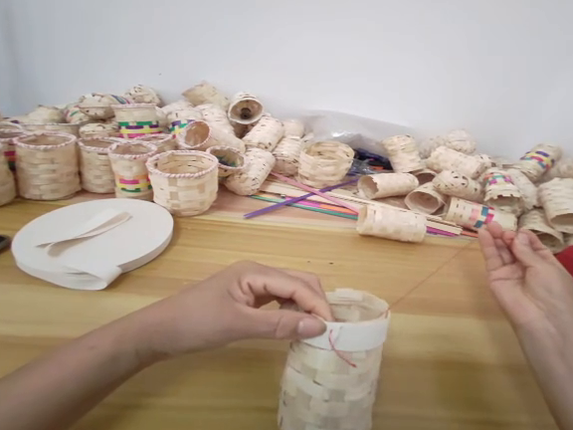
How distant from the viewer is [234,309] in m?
0.223

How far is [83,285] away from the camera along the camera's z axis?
0.368 meters

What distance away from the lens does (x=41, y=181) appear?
0.464 meters

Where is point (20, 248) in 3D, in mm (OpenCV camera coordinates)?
(-279, 41, 380)

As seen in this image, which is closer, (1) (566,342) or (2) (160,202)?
(1) (566,342)

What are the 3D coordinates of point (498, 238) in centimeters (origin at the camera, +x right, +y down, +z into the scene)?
(22.4, 3.2, 32.8)

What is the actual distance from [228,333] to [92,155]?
16.16 inches

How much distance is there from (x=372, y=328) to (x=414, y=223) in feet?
0.953

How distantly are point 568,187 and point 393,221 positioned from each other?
1.109ft

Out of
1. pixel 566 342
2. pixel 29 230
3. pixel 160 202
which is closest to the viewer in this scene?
pixel 566 342

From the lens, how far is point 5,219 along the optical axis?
44.8 centimetres

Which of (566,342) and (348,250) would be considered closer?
(566,342)

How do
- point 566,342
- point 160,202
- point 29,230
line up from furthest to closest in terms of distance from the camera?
1. point 160,202
2. point 29,230
3. point 566,342

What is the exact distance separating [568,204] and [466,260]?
21.3 centimetres

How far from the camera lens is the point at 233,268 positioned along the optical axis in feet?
0.796

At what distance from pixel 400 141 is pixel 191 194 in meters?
0.426

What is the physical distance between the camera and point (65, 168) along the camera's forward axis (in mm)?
467

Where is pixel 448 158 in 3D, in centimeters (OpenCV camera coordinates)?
(32.7, -14.8, 59.2)

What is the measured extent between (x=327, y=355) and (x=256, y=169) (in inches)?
15.59

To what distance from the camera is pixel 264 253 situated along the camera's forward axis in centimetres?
44.6

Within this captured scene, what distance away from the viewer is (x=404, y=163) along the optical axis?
2.041 ft

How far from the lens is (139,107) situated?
50.0cm
